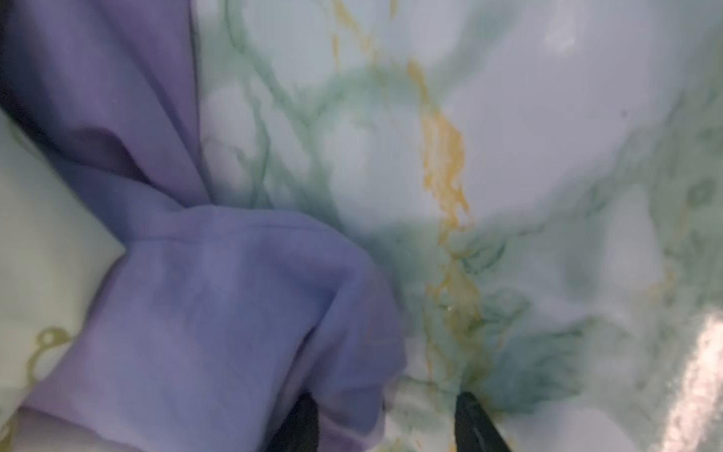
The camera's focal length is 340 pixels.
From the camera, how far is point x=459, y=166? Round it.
3 inches
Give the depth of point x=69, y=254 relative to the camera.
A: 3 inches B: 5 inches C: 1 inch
A
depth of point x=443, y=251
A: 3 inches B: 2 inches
A
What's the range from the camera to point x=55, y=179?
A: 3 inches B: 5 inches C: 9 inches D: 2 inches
A
